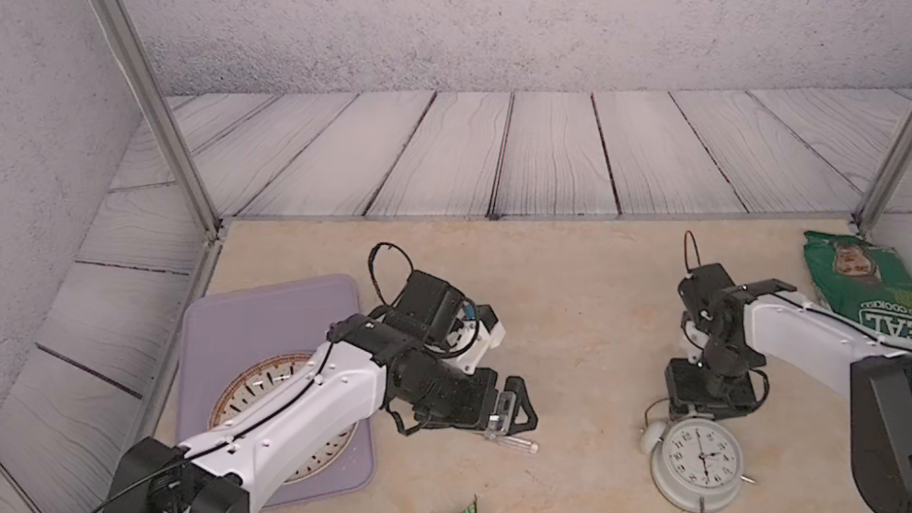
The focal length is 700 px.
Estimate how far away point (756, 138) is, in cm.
114.6
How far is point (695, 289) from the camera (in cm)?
84.7
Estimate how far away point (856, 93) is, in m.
1.08
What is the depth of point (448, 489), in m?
0.92
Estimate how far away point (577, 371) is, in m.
1.04
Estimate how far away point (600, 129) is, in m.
1.13
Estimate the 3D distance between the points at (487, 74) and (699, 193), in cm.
44.3
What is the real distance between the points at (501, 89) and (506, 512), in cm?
61.8
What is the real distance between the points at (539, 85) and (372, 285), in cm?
48.0
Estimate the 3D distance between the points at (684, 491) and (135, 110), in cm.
95.7
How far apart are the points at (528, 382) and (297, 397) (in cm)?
51.9
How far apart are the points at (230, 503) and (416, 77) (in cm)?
76.3
